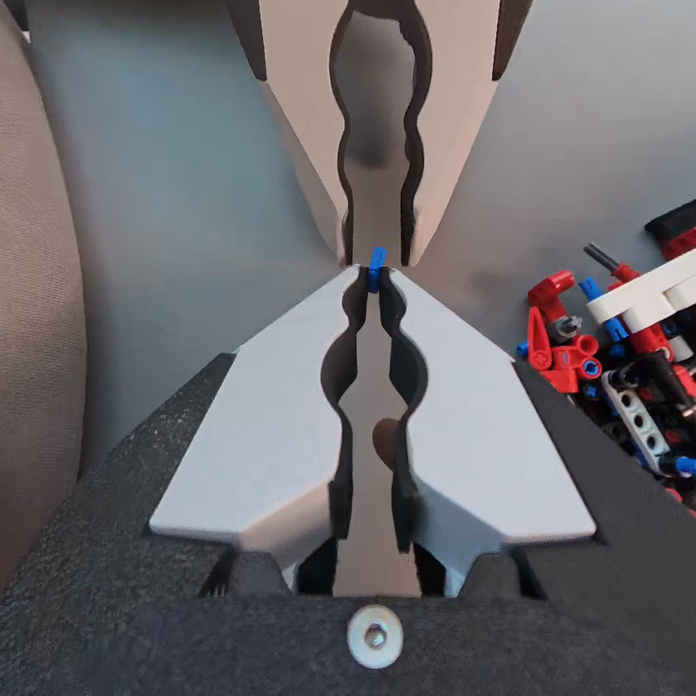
### Do you think point (x=447, y=438) or the table located at (x=662, y=31) is closer to the camera?
point (x=447, y=438)

### How far does the camera sit from point (x=465, y=681)? A rough figure will do.
approximately 2 inches

### Tell me the distance from the viewpoint to point (x=575, y=101). A rough figure will do.
approximately 8 inches

### Estimate the camera's range to point (x=309, y=402). A rough figure will do.
approximately 3 inches

### What's the distance from my viewpoint to point (x=300, y=469)? A rough figure will do.
approximately 3 inches

